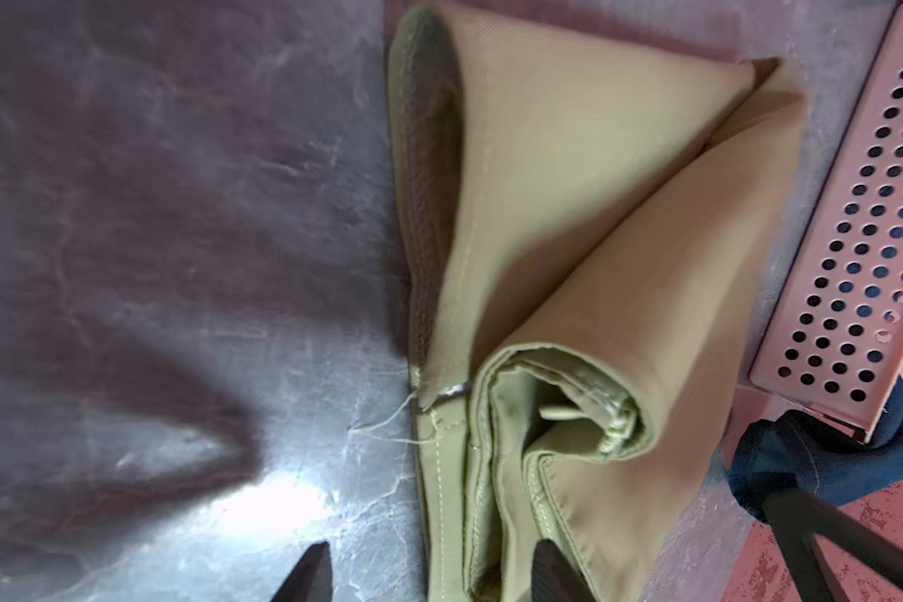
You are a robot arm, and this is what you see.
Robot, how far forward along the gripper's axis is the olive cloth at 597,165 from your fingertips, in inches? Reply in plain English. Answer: The fingertips would come level with the olive cloth at 597,165 after a forward move of 2.5 in.
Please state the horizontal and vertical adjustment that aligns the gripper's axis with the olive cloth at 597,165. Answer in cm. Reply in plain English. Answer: The sideways and vertical offset from the gripper's axis to the olive cloth at 597,165 is 4.8 cm to the right and 7.1 cm up.
